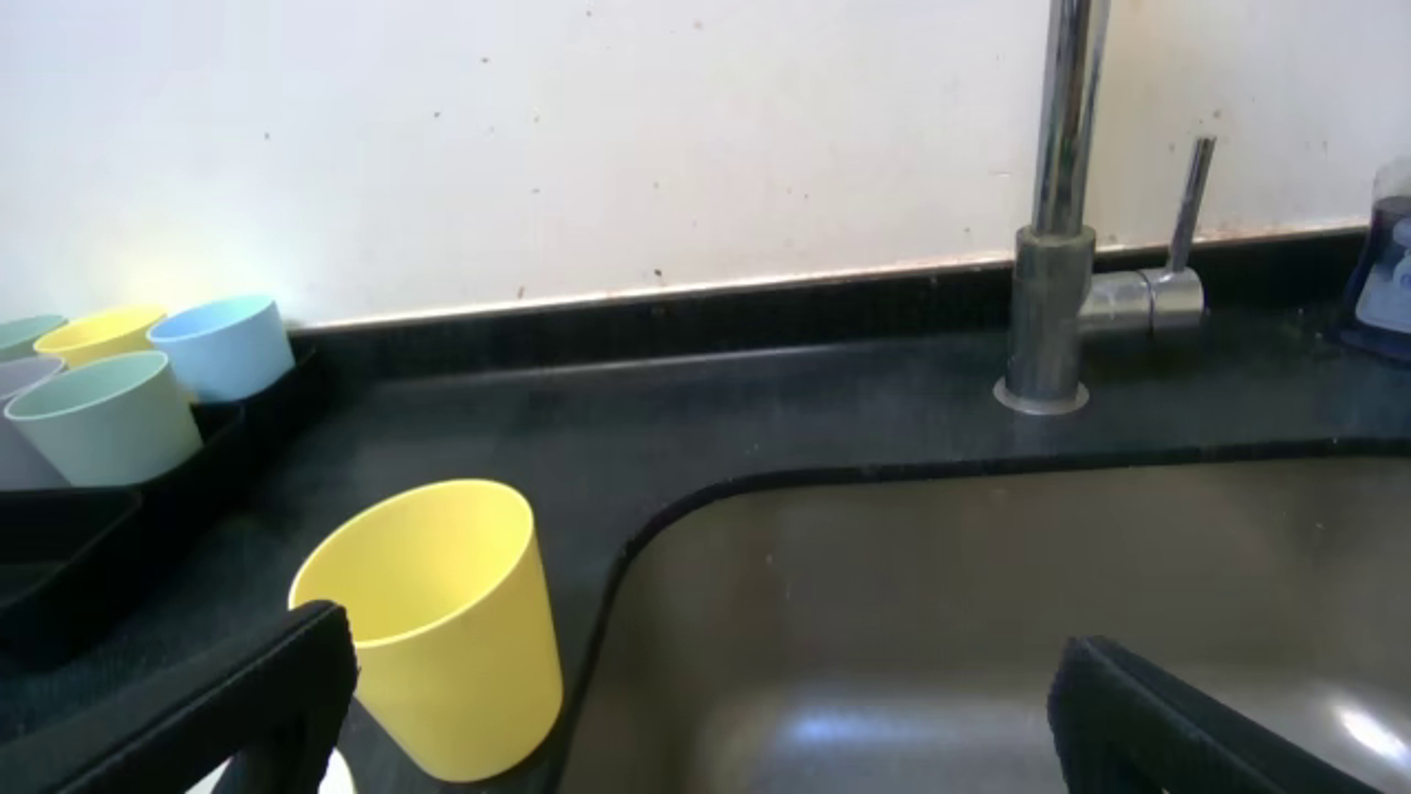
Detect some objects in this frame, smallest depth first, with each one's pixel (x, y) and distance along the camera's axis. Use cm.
- yellow cup: [442, 587], 27.2 cm
- black tray: [76, 561], 33.3 cm
- metal faucet: [1057, 298], 36.9 cm
- light green cup: [120, 420], 38.7 cm
- dark soap bottle: [1374, 316], 40.4 cm
- metal sink: [900, 636], 42.2 cm
- light blue cup: [232, 347], 46.4 cm
- yellow cup: [122, 329], 51.0 cm

